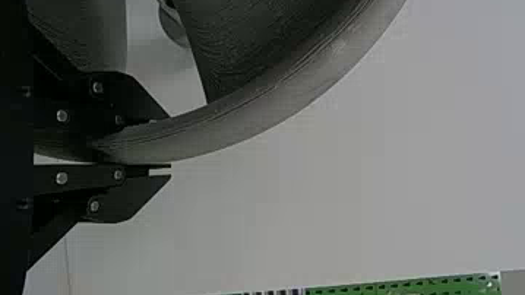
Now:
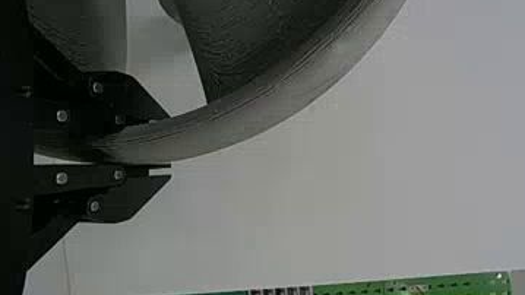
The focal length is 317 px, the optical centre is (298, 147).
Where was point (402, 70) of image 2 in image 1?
[384, 87]
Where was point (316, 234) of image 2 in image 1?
[306, 239]
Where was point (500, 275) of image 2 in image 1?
[491, 283]
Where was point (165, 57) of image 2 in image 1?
[166, 74]
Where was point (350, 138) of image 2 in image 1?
[337, 149]
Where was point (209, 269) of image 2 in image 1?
[205, 273]
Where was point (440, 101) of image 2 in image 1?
[420, 115]
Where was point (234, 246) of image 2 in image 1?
[229, 251]
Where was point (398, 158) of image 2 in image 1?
[381, 168]
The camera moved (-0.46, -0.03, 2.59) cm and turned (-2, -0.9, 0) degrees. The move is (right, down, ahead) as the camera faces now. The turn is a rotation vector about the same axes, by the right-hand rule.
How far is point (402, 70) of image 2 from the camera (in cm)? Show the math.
Same point in image 1: (384, 87)
Lens distortion: small
Corrected for the turn = (384, 87) rotated by (2, 0.9, 0) degrees = (390, 75)
Shift in x = 390 − 402 = -12 px
Pixels from centre = 390 − 298 = 92 px
Depth = (focal length × move right − pixels from centre × move ahead) ÷ shift = (317 × (-0.46) − 92 × 2.59) ÷ (-12) = (-145.82 − 238.28) ÷ (-12) = -384.1 ÷ (-12) = 32.0 cm
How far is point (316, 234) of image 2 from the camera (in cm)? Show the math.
Same point in image 1: (306, 239)
Lens distortion: small
Corrected for the turn = (306, 239) rotated by (2, 0.9, 0) degrees = (311, 227)
Shift in y = 227 − 234 = -7 px, too small to triangulate
Depth ≈ 33.7 cm
